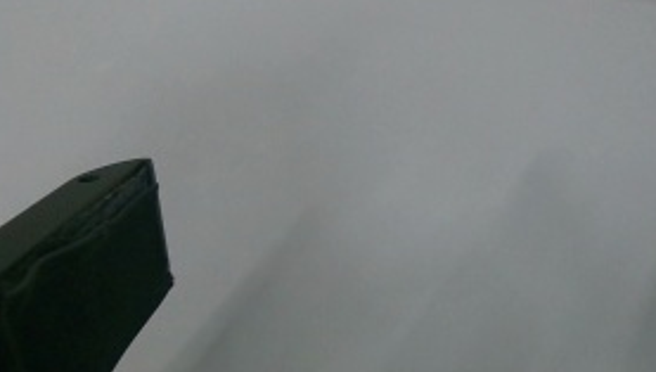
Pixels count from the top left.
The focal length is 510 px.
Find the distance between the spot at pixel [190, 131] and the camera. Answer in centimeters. 14.4 cm
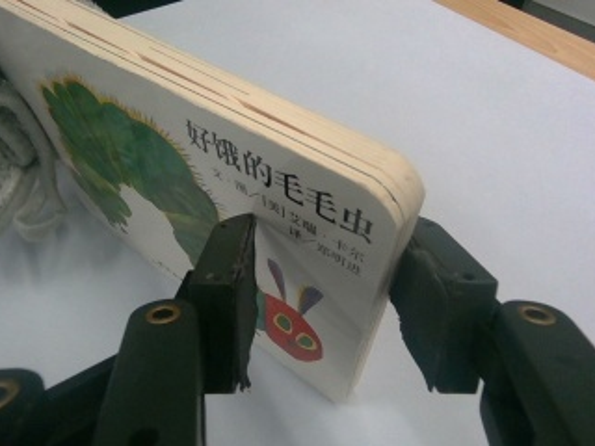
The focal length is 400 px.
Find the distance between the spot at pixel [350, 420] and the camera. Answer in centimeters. 16.4 cm
